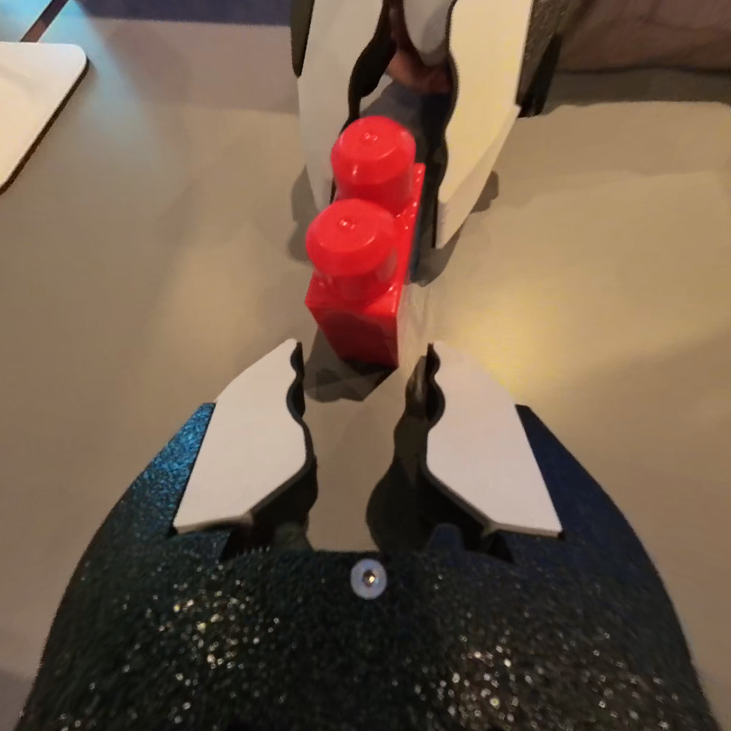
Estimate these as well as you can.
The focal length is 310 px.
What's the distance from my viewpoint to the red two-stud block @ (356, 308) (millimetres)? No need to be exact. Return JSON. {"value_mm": 101}
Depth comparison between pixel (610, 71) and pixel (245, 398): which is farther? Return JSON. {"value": "pixel (610, 71)"}
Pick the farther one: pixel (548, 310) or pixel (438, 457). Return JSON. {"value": "pixel (548, 310)"}
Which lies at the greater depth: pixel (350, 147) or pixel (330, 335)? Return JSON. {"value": "pixel (330, 335)"}
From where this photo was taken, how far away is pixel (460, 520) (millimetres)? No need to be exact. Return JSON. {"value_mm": 67}
